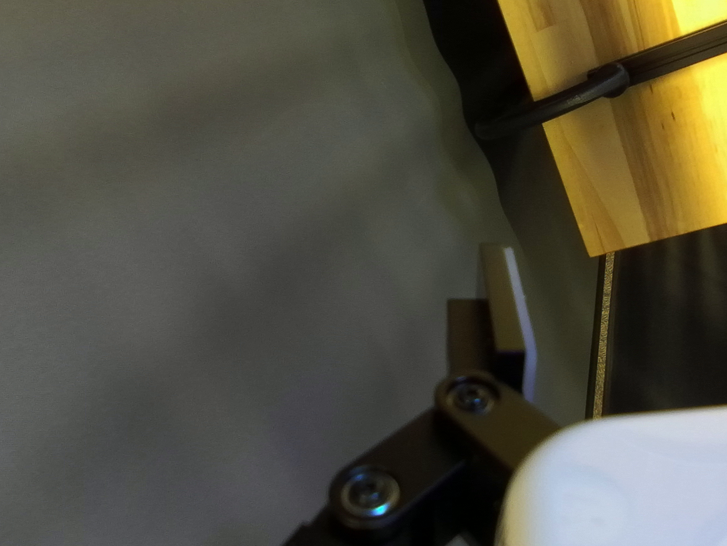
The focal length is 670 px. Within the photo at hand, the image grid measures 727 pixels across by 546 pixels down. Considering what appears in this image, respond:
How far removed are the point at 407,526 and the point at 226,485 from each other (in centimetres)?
24.1

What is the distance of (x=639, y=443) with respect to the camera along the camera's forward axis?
7.2 centimetres

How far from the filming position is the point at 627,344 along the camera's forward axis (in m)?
0.632

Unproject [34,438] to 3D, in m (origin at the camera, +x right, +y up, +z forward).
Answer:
(-0.122, -0.062, 0.262)

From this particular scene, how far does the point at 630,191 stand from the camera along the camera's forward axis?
1.838ft

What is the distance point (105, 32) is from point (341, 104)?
18.3 centimetres

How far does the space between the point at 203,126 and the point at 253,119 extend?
43mm

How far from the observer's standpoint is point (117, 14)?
361 millimetres

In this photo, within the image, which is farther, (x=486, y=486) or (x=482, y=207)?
(x=482, y=207)

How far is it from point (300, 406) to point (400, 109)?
29.1 centimetres

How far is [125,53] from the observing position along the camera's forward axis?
35.6cm

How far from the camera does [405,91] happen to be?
1.880 ft

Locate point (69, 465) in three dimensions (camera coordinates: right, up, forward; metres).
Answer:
(-0.112, -0.074, 0.267)

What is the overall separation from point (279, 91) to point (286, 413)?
0.700ft

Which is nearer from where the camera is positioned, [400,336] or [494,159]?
[400,336]

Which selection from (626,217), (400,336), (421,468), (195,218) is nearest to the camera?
(421,468)

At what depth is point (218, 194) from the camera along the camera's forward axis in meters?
0.372

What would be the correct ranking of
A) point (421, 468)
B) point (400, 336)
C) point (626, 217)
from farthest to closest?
point (626, 217) > point (400, 336) > point (421, 468)

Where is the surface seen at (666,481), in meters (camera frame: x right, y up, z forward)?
(0.032, -0.022, 0.068)

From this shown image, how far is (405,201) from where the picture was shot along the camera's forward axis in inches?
20.27

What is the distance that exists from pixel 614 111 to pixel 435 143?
15.4 centimetres

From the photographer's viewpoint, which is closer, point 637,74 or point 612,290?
point 637,74

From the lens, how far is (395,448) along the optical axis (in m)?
0.100
